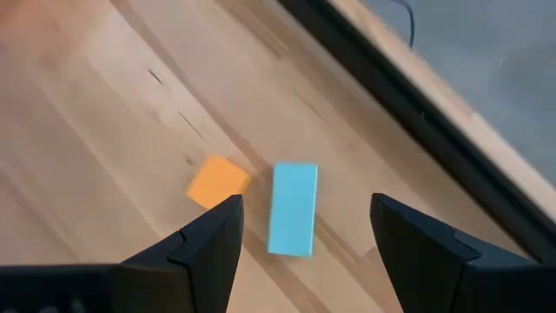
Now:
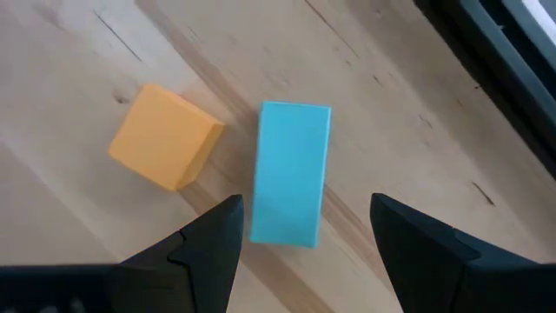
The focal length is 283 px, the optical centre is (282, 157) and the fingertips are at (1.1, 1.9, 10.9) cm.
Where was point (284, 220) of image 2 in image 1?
[288, 237]
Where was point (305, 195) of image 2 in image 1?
[302, 221]
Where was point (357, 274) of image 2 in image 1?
[342, 278]
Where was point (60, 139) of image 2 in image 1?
[153, 186]
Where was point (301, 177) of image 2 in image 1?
[299, 209]
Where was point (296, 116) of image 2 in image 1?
[295, 171]
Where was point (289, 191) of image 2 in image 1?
[292, 219]
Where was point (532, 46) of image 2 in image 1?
[443, 128]
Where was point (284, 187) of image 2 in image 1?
[289, 216]
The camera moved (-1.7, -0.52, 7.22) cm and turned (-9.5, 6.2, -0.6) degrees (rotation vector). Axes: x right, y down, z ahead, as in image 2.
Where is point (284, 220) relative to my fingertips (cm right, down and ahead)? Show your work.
In image 1: (288, 237)
Lens distortion: small
Corrected for the turn = (288, 237) rotated by (9.5, -6.2, 0.6) degrees = (257, 188)
Shift in y = 188 - 220 = -32 px
Pixels from centre = 188 - 157 = 31 px
Depth = (focal length * move down - pixels from centre * move ahead) / shift = (283 * (-0.52) - 31 * 7.22) / (-32) = (-147.16 - 223.82) / (-32) = -370.98 / (-32) = 11.6 cm
Right of the camera = (x - centre x) * depth / focal length = (284 - 282) * 11.6 / 283 = 0.1 cm
Down from the camera = (y - centre y) * depth / focal length = (220 - 157) * 11.6 / 283 = 2.6 cm
Offset = (right, down, depth) - fingertips = (0.1, 2.6, 11.6) - (1.1, 1.9, 10.9) = (-1.0, 0.7, 0.7) cm
Is that point where the fingertips would close? yes
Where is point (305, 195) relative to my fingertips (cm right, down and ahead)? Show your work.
In image 1: (302, 221)
Lens distortion: small
Corrected for the turn = (302, 221) rotated by (9.5, -6.2, 0.6) degrees = (271, 173)
Shift in x = 271 - 305 = -34 px
Pixels from centre = 271 - 282 = -11 px
Depth = (focal length * move right - pixels from centre * move ahead) / shift = (283 * (-1.7) - (-11) * 7.22) / (-34) = (-481.1 - (-79.42)) / (-34) = -401.68 / (-34) = 11.8 cm
Right of the camera = (x - centre x) * depth / focal length = (305 - 282) * 11.8 / 283 = 1.0 cm
Down from the camera = (y - centre y) * depth / focal length = (195 - 157) * 11.8 / 283 = 1.6 cm
Offset = (right, down, depth) - fingertips = (1.0, 1.6, 11.8) - (1.1, 1.9, 10.9) = (-0.1, -0.3, 0.9) cm
Is that point where the fingertips would close? maybe
